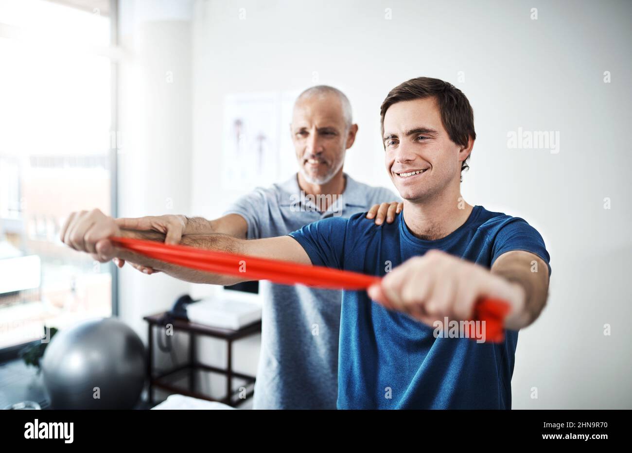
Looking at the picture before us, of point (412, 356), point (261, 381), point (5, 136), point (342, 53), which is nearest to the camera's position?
point (412, 356)

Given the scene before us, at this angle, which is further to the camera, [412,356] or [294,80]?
[294,80]

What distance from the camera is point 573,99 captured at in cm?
187

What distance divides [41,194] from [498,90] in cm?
294

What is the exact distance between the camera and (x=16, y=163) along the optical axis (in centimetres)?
291

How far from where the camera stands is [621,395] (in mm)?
1858

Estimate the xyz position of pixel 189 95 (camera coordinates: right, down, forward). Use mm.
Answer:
(-901, -936, 3141)

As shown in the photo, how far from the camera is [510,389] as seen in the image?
1.27m

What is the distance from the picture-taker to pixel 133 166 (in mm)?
3256

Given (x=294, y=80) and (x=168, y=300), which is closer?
(x=294, y=80)

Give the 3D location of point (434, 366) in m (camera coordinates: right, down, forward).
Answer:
(0.31, 0.37, 1.15)

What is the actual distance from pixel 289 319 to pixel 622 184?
1.48 metres

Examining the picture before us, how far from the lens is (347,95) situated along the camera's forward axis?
2.40m

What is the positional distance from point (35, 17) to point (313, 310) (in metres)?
2.75

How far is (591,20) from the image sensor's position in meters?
1.82

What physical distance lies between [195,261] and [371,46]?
5.65 feet

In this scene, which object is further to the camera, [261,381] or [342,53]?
[342,53]

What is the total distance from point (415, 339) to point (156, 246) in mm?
719

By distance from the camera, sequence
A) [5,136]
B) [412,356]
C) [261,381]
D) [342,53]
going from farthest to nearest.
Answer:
[5,136]
[342,53]
[261,381]
[412,356]

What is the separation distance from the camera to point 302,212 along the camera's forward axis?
172 cm

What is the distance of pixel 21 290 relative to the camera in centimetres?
295

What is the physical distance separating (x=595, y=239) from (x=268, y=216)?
140cm

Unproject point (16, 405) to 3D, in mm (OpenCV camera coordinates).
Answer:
(-1592, 950, 2338)
